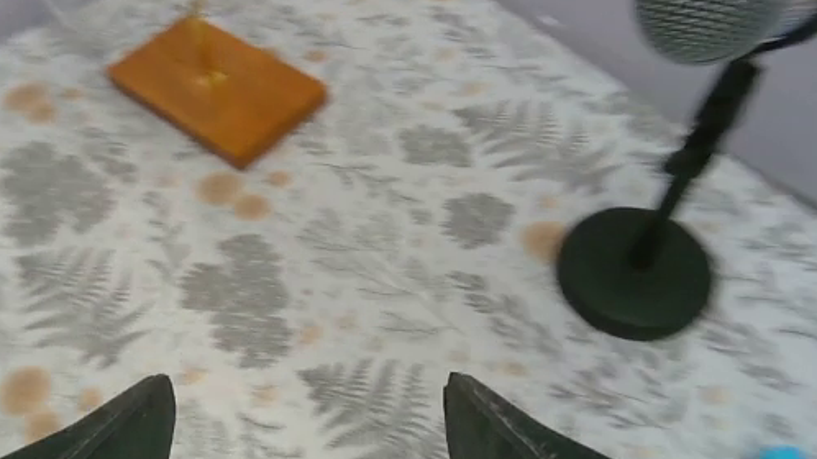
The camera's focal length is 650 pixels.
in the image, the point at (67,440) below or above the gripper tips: Below.
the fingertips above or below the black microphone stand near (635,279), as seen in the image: Below.
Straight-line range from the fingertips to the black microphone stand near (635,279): 40 centimetres.
